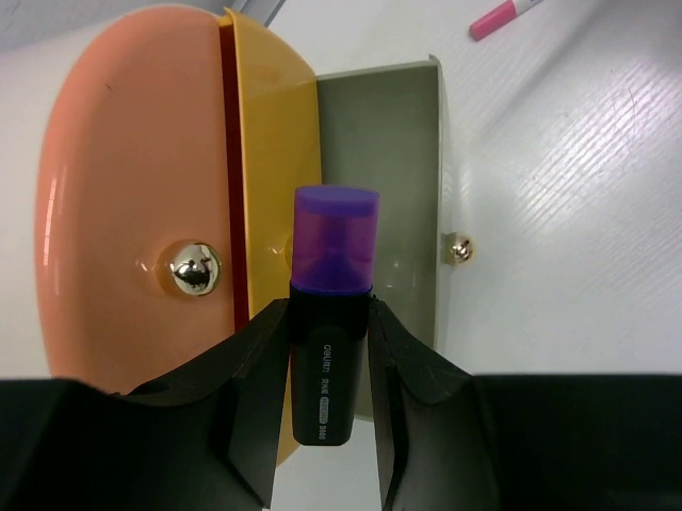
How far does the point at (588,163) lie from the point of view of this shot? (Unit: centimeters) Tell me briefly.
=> The camera sees the point at (588,163) at a depth of 28.7 centimeters.
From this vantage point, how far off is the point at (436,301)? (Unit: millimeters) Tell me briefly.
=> Seen from the camera, the point at (436,301) lies at a depth of 248 millimeters.
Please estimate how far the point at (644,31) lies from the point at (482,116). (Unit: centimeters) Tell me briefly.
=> Measured point to point, the point at (644,31) and the point at (482,116) are 10.9 centimeters apart.
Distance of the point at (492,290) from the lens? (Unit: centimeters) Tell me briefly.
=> The point at (492,290) is at a depth of 31.7 centimeters.
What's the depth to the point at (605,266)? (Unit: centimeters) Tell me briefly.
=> The distance between the lens and the point at (605,266) is 28.9 centimeters.
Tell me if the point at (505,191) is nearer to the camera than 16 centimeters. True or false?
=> False
